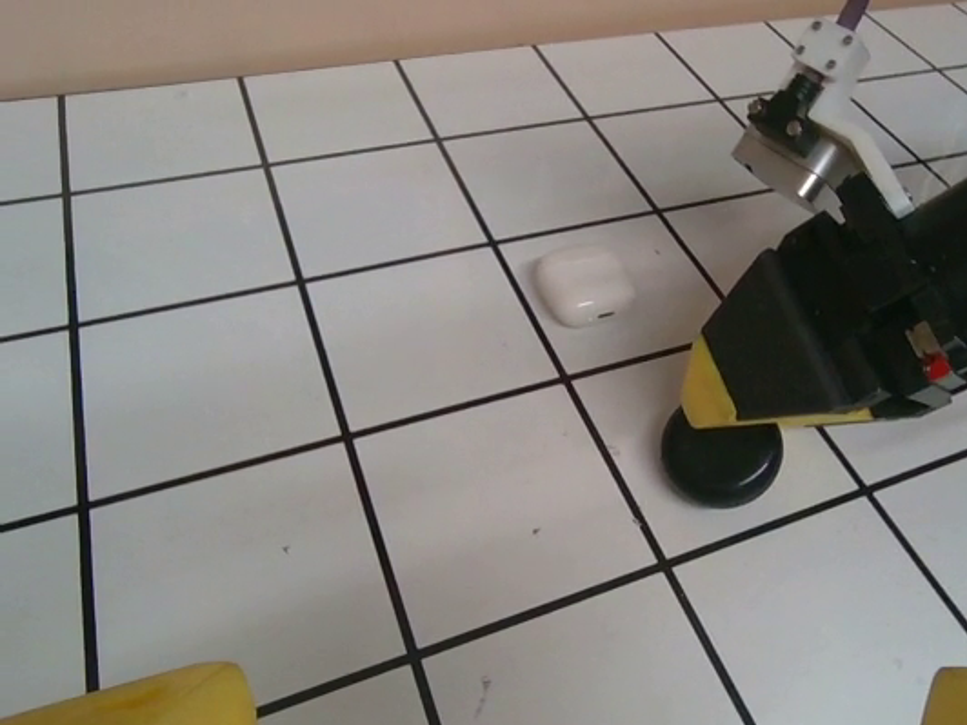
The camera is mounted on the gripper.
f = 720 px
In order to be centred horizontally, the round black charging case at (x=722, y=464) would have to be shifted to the left.
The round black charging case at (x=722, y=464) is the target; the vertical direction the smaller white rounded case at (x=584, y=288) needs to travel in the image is down.
